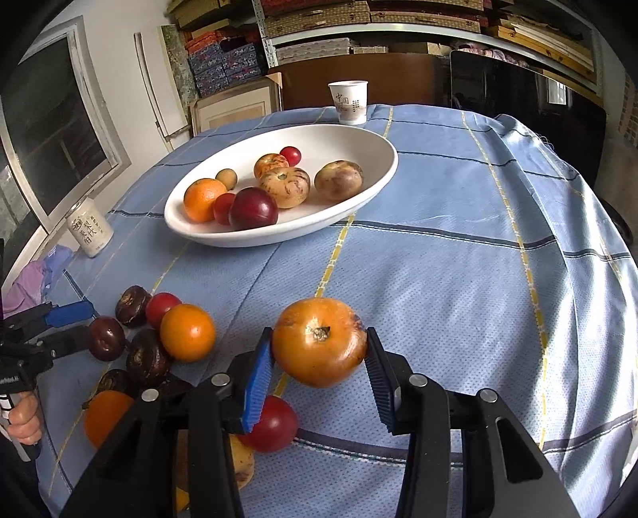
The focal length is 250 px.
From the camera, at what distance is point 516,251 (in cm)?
15.8

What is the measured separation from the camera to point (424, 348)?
12.9 centimetres

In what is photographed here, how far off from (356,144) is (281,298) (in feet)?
0.73

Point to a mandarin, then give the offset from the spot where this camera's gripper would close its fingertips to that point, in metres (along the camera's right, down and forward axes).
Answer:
(203,199), offset (-0.112, -0.105, 0.079)

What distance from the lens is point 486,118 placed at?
37.3cm

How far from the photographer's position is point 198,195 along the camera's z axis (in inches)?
8.15

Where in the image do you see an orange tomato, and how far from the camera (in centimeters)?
(319,343), 10.2 centimeters

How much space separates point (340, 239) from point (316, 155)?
17.1cm

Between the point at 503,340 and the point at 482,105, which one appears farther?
the point at 482,105

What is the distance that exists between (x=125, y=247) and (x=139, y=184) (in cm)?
24.6

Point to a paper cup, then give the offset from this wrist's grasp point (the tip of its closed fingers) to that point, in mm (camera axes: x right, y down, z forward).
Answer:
(349, 102), offset (51, -341, 233)

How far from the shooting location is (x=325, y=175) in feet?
0.65

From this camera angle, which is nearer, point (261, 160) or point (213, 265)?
point (213, 265)

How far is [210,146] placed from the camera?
1.535 feet

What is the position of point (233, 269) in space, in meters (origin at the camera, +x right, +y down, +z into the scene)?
(-0.072, -0.002, 0.195)

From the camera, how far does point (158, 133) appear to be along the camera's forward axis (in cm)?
107.7

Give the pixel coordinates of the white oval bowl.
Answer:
[383, 159]

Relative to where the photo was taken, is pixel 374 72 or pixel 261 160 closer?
pixel 261 160

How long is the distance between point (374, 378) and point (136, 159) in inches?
62.03

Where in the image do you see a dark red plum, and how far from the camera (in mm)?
(253, 207), 177 mm

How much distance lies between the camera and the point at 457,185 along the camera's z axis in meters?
0.23

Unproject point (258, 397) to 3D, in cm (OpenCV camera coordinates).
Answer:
(-2.3, 4.7, 8.1)
